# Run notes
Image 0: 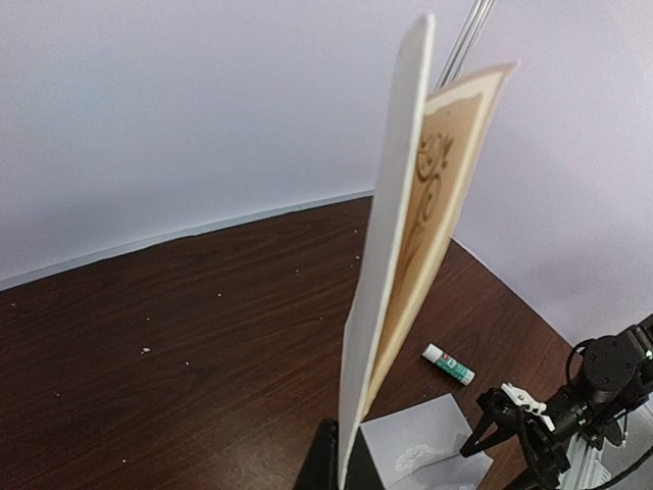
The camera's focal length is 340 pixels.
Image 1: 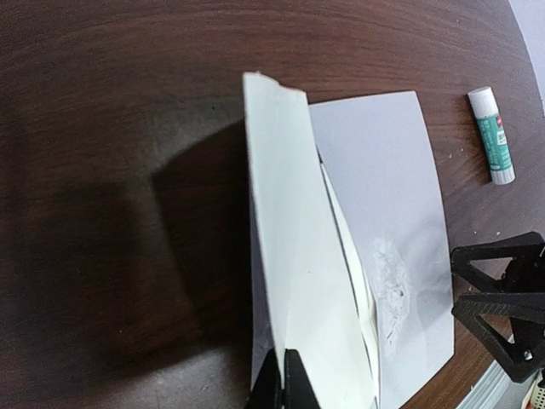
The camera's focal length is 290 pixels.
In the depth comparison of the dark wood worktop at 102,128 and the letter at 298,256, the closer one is the dark wood worktop.
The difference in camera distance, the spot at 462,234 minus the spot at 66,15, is 11.9 centimeters.
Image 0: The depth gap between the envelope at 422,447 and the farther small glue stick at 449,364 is 10.0 centimeters.
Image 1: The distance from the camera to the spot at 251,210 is 12.1 centimeters.
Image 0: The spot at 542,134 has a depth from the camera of 67.4 centimeters.
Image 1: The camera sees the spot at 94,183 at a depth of 9.3 centimeters.
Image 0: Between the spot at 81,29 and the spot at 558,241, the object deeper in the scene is the spot at 558,241.
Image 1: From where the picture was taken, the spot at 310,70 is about 13.3 centimeters away.
